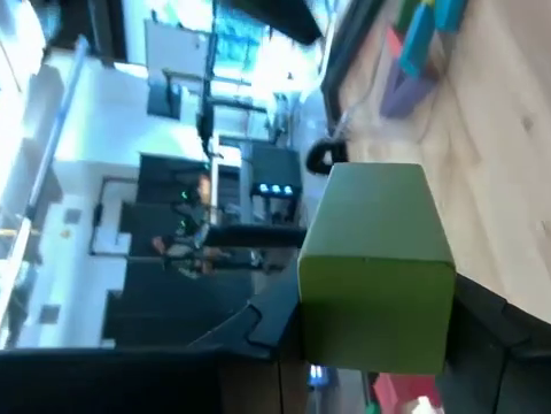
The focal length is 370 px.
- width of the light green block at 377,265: 3.0 cm
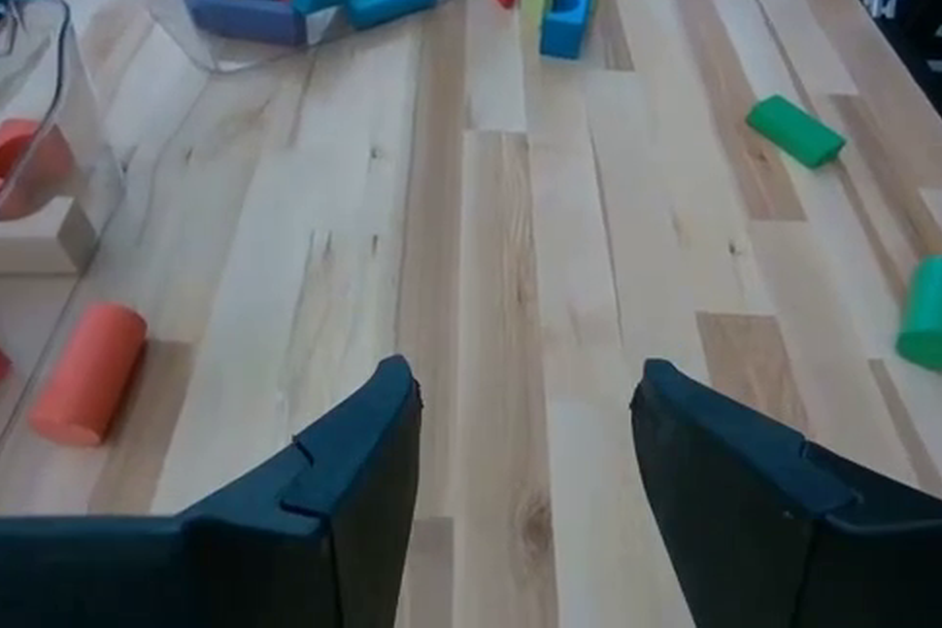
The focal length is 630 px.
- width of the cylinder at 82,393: 3.0 cm
